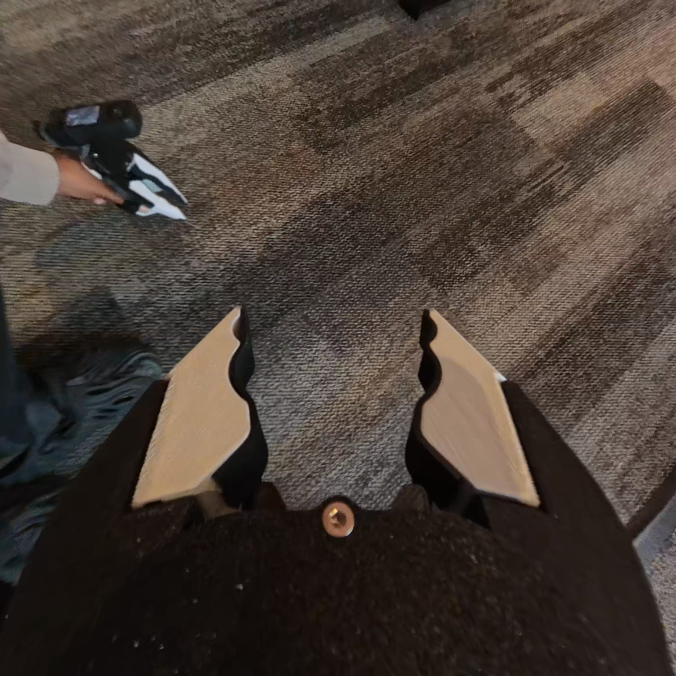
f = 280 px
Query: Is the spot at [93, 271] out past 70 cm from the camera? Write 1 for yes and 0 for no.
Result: 0
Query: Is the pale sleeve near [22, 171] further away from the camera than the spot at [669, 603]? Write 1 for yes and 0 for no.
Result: 0
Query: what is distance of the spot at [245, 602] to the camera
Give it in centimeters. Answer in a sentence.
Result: The camera sees the spot at [245, 602] at a depth of 4.2 cm.
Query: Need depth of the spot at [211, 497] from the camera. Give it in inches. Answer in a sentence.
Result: The range from the camera to the spot at [211, 497] is 2.4 in.
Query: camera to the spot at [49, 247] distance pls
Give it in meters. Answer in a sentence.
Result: The estimated depth of the spot at [49, 247] from the camera is 0.523 m.
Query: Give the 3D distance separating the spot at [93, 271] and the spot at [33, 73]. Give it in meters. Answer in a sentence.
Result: Measured point to point, the spot at [93, 271] and the spot at [33, 73] are 0.492 m apart.
